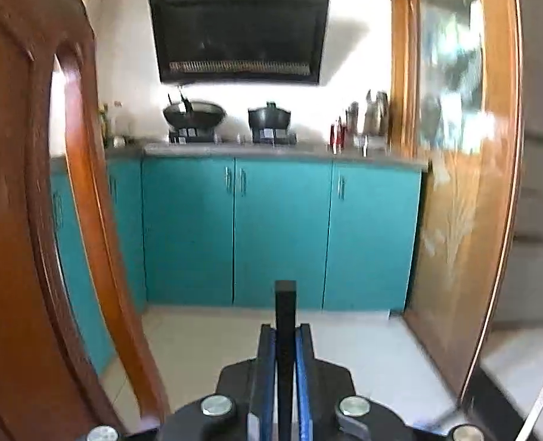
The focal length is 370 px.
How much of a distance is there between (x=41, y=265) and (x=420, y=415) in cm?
122.7

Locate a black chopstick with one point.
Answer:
(284, 396)

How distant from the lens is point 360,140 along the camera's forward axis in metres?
1.94

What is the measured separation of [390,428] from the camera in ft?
0.22

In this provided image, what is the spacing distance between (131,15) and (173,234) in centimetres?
139.0

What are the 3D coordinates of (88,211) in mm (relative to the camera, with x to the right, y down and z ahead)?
(-179, -11, 328)

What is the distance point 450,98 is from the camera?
135.0cm

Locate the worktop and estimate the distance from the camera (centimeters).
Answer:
(378, 157), 157.1 centimeters

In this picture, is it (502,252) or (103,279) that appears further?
(502,252)

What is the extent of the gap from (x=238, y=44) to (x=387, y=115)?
885 mm

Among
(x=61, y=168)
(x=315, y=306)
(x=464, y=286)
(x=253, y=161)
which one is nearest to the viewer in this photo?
(x=61, y=168)

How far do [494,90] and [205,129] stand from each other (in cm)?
127.2

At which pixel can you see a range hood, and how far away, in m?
[238, 27], 1.683 m

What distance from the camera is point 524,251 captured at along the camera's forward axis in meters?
1.47

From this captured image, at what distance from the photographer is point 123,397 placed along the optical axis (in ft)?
3.49

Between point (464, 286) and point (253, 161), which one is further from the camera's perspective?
point (253, 161)

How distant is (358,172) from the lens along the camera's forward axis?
5.148 feet

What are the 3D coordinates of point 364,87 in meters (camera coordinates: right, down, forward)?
(0.530, -0.777, 1.983)

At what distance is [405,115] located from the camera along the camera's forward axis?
73.70 inches

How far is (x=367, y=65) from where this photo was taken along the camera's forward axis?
1.96 m
